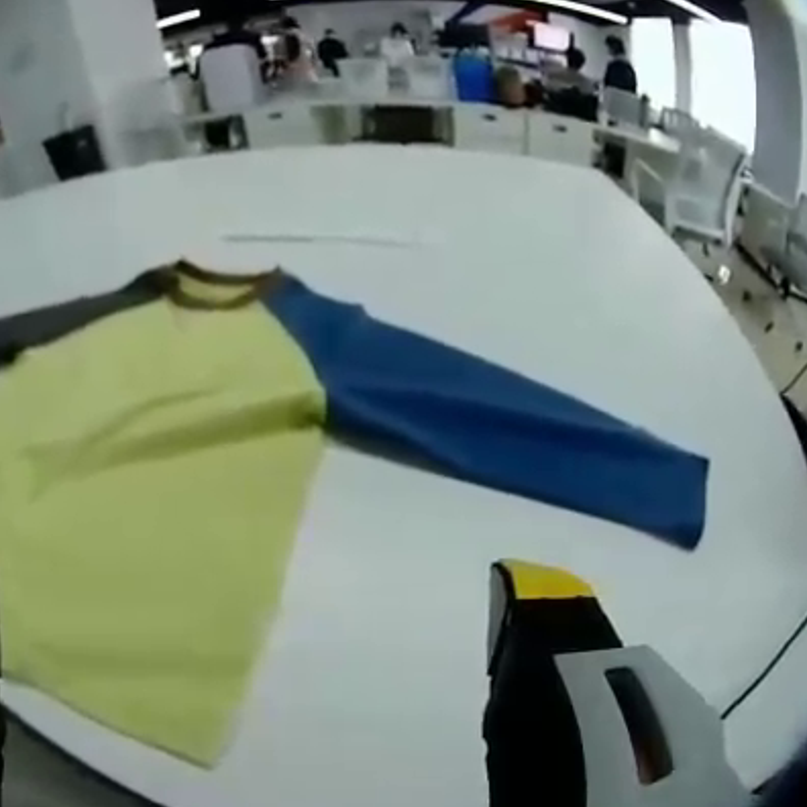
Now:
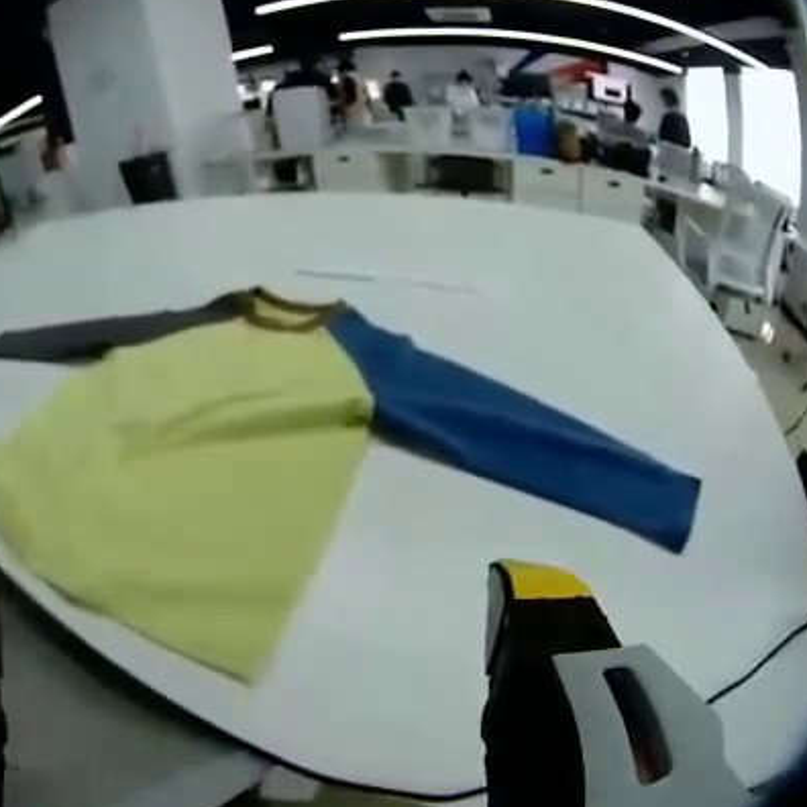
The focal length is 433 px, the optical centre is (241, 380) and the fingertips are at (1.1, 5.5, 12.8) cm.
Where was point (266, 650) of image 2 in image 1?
[224, 718]
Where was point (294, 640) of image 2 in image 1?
[256, 702]
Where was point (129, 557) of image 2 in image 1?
[52, 614]
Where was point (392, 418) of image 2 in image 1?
[348, 413]
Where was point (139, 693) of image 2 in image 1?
[81, 781]
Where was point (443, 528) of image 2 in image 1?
[419, 542]
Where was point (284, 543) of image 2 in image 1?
[230, 587]
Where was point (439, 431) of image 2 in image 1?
[404, 424]
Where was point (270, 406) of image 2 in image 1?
[204, 408]
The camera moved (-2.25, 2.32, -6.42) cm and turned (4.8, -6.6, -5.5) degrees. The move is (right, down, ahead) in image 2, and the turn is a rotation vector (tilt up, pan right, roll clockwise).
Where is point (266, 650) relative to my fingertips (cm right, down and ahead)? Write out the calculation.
Same point in image 1: (224, 718)
Lens distortion: too large to triangulate
Depth ≈ 21.3 cm
Right of the camera ≈ 1.4 cm
Down from the camera ≈ 15.5 cm
From the fingertips = (right, down, depth) - fingertips = (1.4, 15.5, 21.3) - (1.1, 5.5, 12.8) = (0.3, 10.0, 8.5) cm
Between the fingers? no
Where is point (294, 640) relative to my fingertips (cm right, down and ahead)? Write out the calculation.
Same point in image 1: (256, 702)
Lens distortion: too large to triangulate
Depth ≈ 21.6 cm
Right of the camera ≈ 3.1 cm
Down from the camera ≈ 15.1 cm
From the fingertips = (right, down, depth) - fingertips = (3.1, 15.1, 21.6) - (1.1, 5.5, 12.8) = (2.0, 9.6, 8.8) cm
Between the fingers? no
